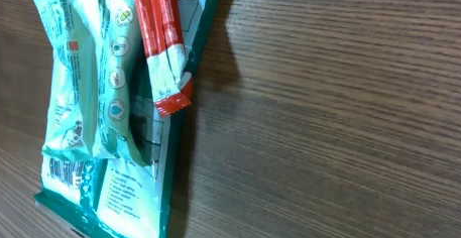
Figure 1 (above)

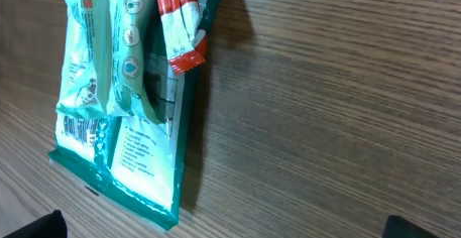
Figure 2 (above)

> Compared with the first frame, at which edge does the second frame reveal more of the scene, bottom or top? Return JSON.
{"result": "bottom"}
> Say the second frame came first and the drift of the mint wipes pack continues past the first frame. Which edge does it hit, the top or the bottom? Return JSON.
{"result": "the bottom"}
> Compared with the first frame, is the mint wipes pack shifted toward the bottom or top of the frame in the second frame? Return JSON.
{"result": "top"}
